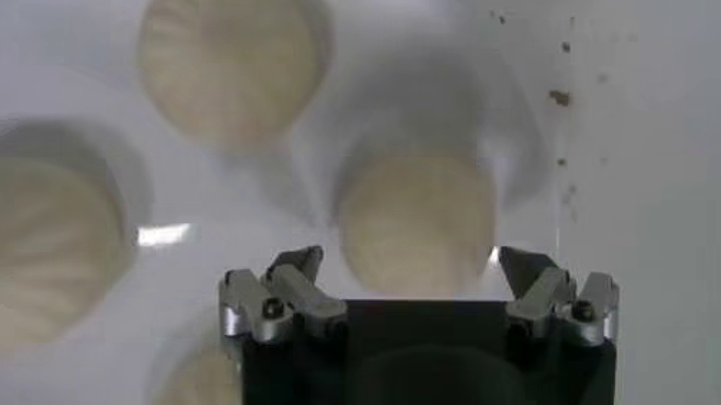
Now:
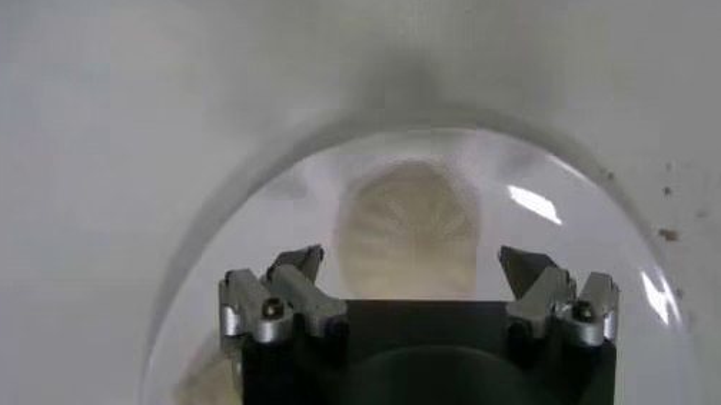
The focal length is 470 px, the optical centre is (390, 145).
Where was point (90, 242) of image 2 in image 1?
out of view
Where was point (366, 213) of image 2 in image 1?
[188, 20]
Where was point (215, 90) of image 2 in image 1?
out of view
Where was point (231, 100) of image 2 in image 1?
out of view
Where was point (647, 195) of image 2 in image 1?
[541, 48]
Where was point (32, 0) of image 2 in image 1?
out of view
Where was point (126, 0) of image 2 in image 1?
out of view
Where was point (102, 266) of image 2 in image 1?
out of view
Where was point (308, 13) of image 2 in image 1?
out of view
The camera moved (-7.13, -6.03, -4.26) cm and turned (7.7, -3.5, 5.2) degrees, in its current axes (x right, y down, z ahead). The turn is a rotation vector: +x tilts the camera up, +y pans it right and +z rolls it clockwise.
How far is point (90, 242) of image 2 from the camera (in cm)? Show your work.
Same point in image 1: out of view, so can't triangulate
Depth by eye ≈ 25.9 cm
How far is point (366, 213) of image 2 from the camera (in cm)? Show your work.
Same point in image 1: (188, 20)
Lens distortion: small
With the camera's turn undone = (188, 20) rotated by (-7.7, 3.5, -5.2) degrees = (218, 104)
Shift in x = 218 − 366 = -148 px
Pixels from centre = 218 − 390 = -172 px
Depth = (focal length × move right − pixels from centre × move ahead) ÷ shift = (470 × (-7.13) − (-172) × (-4.26)) ÷ (-148) = (-3351.1 − 732.72) ÷ (-148) = -4083.82 ÷ (-148) = 27.6 cm
